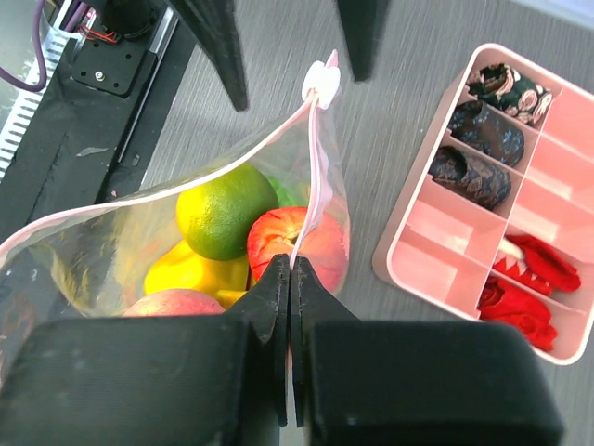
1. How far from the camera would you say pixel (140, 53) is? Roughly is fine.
about 443mm
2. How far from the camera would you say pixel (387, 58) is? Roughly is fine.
about 491mm
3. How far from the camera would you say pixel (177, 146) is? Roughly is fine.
about 441mm
